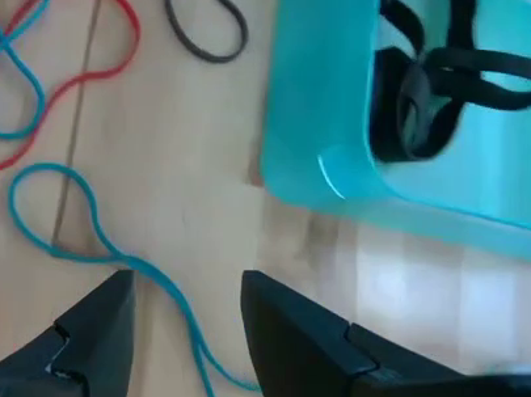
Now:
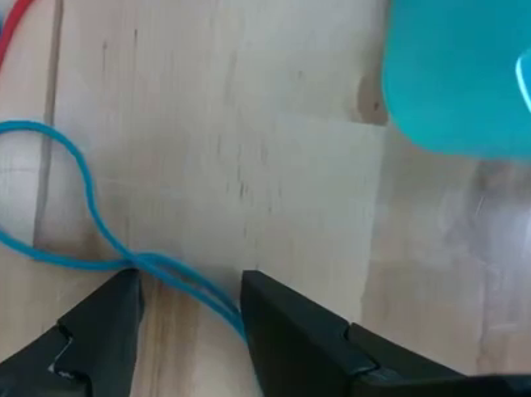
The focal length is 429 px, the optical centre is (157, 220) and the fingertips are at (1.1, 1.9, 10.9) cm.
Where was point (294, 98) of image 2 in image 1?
[213, 167]
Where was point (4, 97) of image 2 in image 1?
[40, 148]
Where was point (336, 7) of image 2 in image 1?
[236, 120]
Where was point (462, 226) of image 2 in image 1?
[303, 250]
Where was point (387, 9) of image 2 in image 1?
[263, 117]
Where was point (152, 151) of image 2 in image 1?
[132, 189]
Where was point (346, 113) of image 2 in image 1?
[241, 178]
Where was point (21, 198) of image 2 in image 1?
[46, 213]
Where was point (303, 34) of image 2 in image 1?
[218, 132]
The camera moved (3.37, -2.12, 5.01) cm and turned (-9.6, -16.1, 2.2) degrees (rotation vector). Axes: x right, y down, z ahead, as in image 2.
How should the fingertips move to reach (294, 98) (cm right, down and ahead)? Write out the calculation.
Match in image 1: (213, 167)
Lens distortion: small
Without the rotation = (213, 167) rotated by (9.6, 16.1, -2.2) degrees = (345, 79)
Parallax in x = 345 - 294 = 51 px
Pixels from centre = 345 - 157 = 188 px
Depth = (focal length * move right - pixels from centre * move ahead) / parallax = (429 * 3.37 - 188 * 5.01) / 51 = (1445.73 - 941.88) / 51 = 503.85 / 51 = 9.9 cm
Right of the camera = (x - centre x) * depth / focal length = (294 - 157) * 9.9 / 429 = 3.2 cm
Down from the camera = (y - centre y) * depth / focal length = (98 - 220) * 9.9 / 429 = -2.8 cm
Offset = (right, down, depth) - fingertips = (3.2, -2.8, 9.9) - (1.1, 1.9, 10.9) = (2.1, -4.7, -1.0) cm
Between the fingers? no
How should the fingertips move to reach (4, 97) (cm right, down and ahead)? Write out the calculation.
Match in image 1: (40, 148)
Lens distortion: small
Without the rotation = (40, 148) rotated by (9.6, 16.1, -2.2) degrees = (157, 77)
Parallax in x = 157 - 4 = 153 px
Pixels from centre = 157 - 157 = 0 px
Depth = (focal length * move right - pixels from centre * move ahead) / parallax = (429 * 3.37 - 0 * 5.01) / 153 = (1445.73 - 0) / 153 = 1445.73 / 153 = 9.4 cm
Right of the camera = (x - centre x) * depth / focal length = (4 - 157) * 9.4 / 429 = -3.4 cm
Down from the camera = (y - centre y) * depth / focal length = (97 - 220) * 9.4 / 429 = -2.7 cm
Offset = (right, down, depth) - fingertips = (-3.4, -2.7, 9.4) - (1.1, 1.9, 10.9) = (-4.5, -4.6, -1.5) cm
Between the fingers? no
